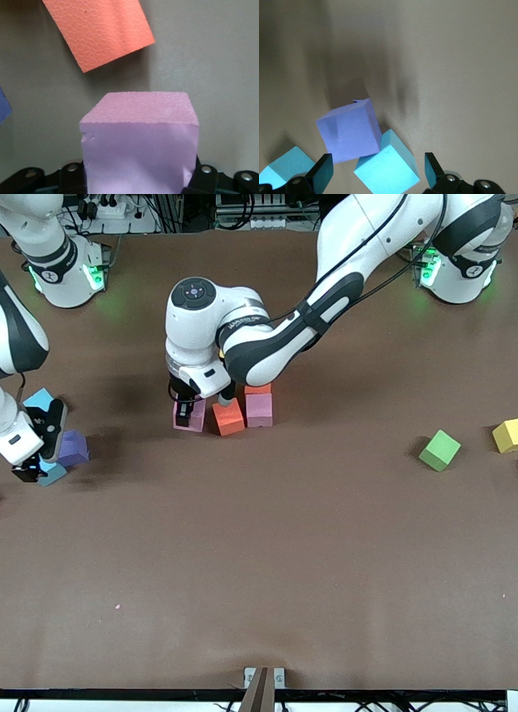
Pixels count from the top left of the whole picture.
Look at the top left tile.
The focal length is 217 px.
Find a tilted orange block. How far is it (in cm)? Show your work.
Pixel: (97, 14)
Edges: (62, 34), (138, 1)
Size in the image = √((138 − 62)² + (34 − 1)²) = 83 px
Actual size ≈ 5.7 cm
Distance = focal length × actual size ÷ size in the image = 217 × 5.7 ÷ 83 = 14.9 cm
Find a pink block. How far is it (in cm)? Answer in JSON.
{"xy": [139, 162], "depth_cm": 11.0}
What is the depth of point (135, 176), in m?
0.112
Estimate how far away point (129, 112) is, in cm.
12.1
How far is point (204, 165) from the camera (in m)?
0.117
